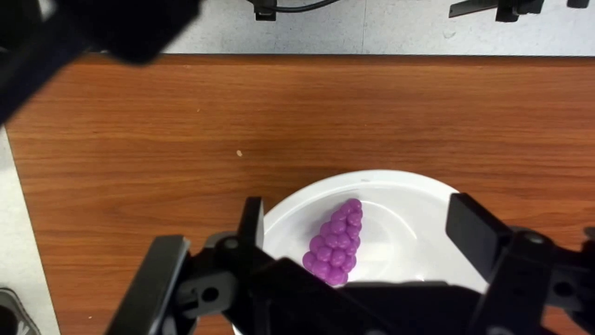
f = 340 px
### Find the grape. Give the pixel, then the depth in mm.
[335, 244], 281 millimeters

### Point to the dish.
[418, 232]

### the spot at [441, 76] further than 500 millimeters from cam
no

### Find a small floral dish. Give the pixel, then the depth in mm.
no small floral dish in this image

